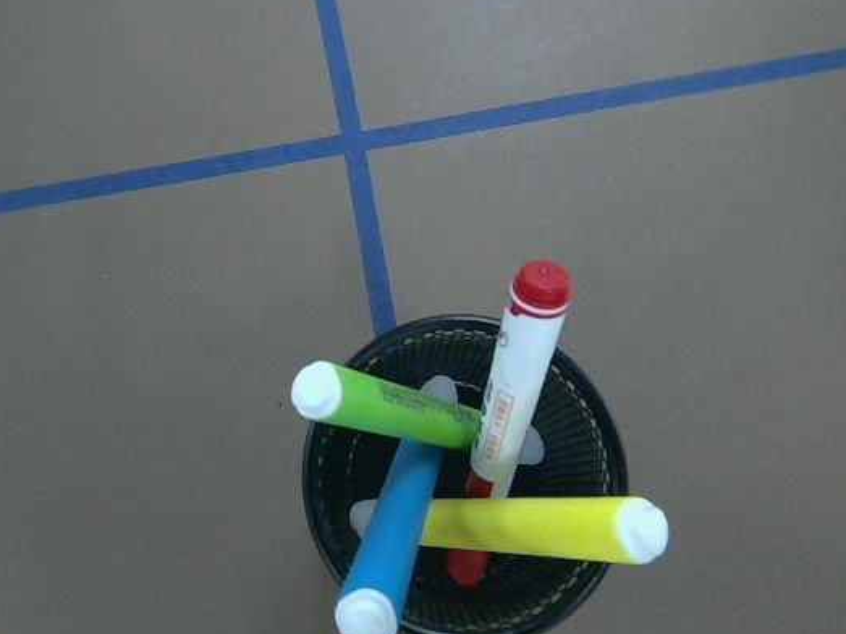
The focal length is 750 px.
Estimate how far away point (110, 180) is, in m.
0.34
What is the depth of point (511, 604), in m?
0.22
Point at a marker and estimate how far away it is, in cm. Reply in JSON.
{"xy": [613, 529], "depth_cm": 18.1}
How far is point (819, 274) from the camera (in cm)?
31.7
